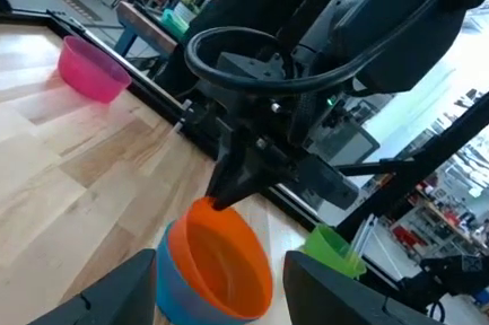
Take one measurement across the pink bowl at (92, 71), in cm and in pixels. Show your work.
Real size ≈ 10.1 cm
Edges: (62, 51), (118, 92)
Size in the image = √((118 − 62)² + (92 − 51)²) = 69 px
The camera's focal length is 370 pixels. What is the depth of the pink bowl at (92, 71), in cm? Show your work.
Depth = focal length × real size / size in the image = 370 × 10.1 / 69 = 54.2 cm
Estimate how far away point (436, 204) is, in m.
4.811
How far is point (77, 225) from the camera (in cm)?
33.8
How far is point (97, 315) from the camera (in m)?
0.067
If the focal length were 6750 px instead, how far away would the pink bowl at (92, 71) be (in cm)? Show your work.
Depth = focal length × real size / size in the image = 6750 × 10.1 / 69 = 988.0 cm
